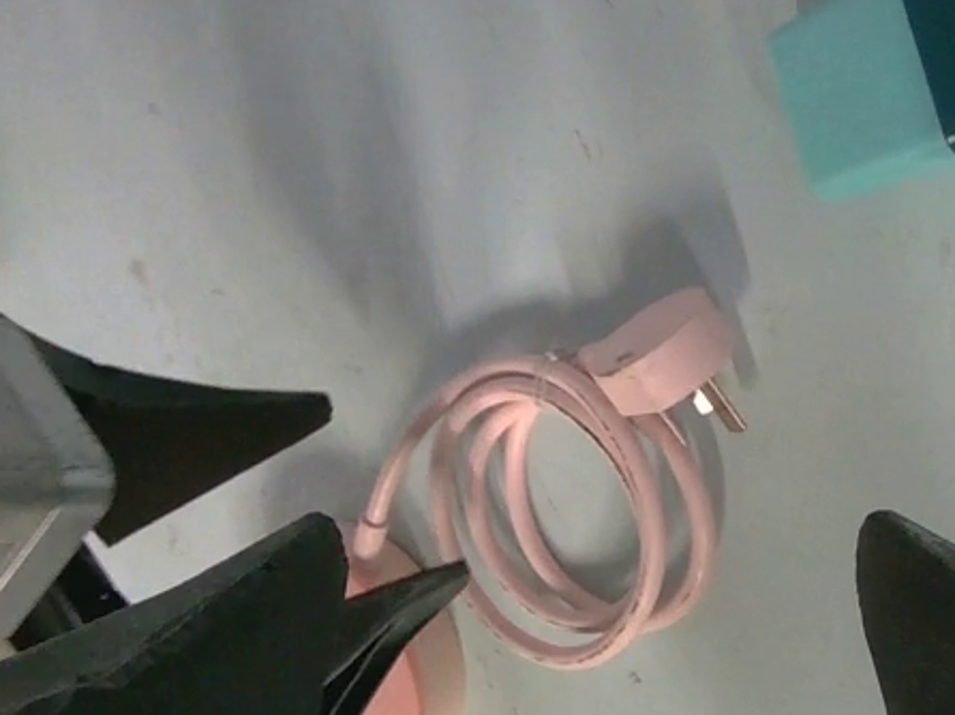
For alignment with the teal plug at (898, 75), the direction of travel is right.
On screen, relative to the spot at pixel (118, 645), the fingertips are higher.
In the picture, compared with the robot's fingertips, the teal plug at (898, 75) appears higher.
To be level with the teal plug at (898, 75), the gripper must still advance 0.091 metres.
